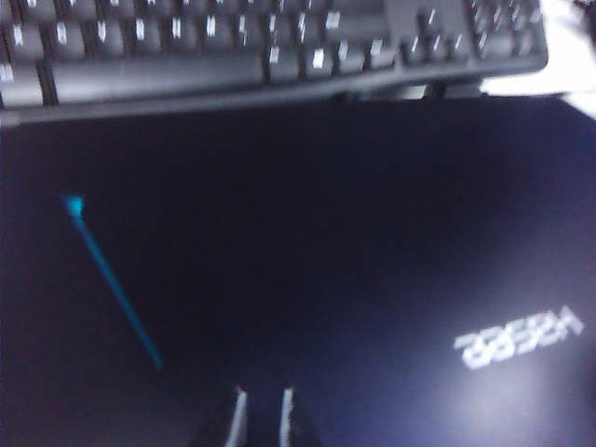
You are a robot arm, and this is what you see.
(1) What depth would a depth sensor at the camera report for the spot at pixel 553,75?
Solution: 35.7 centimeters.
(2) Find the depth of the spot at pixel 6,312.
Solution: 15.7 centimeters.
(3) The spot at pixel 40,20 from the spot at pixel 6,312, distance?
Solution: 14.8 centimeters.
